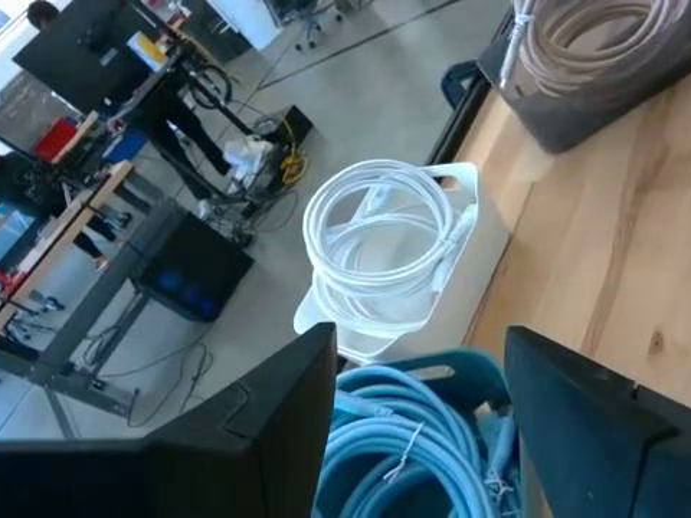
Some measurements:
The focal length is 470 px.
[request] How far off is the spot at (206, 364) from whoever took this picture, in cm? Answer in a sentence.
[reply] The depth is 256 centimeters.
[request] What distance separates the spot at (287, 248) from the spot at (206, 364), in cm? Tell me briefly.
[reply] About 78 centimeters.
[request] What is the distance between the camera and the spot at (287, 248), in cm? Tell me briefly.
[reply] Depth: 274 centimeters.
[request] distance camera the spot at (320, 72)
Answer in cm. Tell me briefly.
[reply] 424 centimeters or so.
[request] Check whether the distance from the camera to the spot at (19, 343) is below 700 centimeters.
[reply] Yes.
